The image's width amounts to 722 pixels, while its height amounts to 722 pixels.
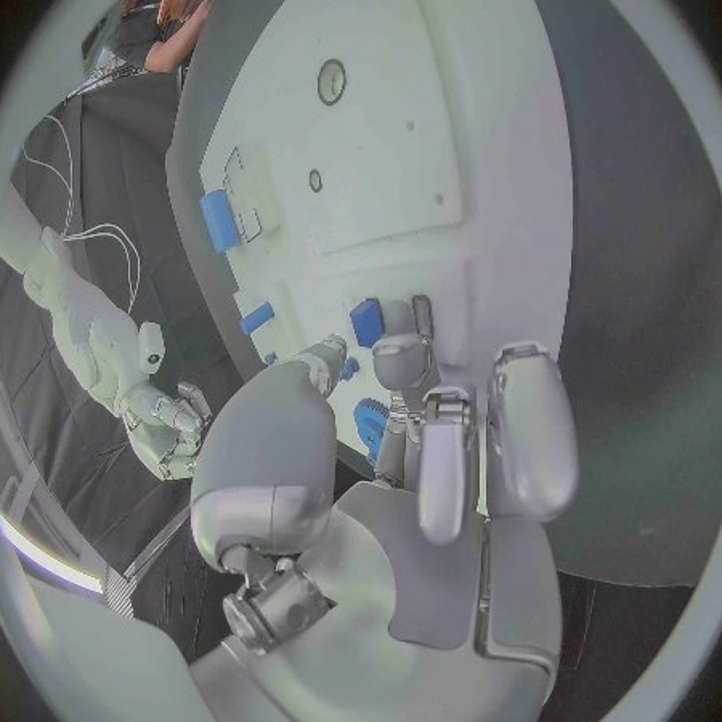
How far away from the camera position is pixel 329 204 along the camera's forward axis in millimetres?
127

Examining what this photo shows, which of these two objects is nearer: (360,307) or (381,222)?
(381,222)

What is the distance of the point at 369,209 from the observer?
0.111 m

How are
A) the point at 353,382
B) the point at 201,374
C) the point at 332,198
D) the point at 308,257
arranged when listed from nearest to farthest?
the point at 332,198
the point at 308,257
the point at 353,382
the point at 201,374

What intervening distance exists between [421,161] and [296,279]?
148 mm

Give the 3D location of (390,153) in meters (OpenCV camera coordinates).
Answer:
(0.014, -0.082, 0.088)

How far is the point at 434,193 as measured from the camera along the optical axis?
86 millimetres

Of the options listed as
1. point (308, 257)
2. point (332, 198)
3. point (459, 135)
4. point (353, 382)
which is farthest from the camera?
point (353, 382)

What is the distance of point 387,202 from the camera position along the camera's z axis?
103mm

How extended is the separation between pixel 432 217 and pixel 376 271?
47 mm

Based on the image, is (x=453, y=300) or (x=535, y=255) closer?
(x=535, y=255)

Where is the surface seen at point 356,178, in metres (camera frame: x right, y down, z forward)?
(-0.003, -0.082, 0.106)

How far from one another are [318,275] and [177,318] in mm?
1077

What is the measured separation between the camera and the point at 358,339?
14.1 centimetres

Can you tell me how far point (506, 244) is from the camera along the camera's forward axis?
82mm

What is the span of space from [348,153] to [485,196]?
75 millimetres

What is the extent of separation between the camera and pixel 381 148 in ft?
0.294

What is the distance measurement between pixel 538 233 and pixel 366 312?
10.0 cm

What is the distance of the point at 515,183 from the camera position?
67 millimetres

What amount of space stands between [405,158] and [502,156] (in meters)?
0.045

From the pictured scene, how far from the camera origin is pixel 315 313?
0.204 meters

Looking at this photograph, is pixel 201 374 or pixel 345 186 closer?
pixel 345 186

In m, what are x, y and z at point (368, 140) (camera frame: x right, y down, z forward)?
(0.003, -0.091, 0.091)
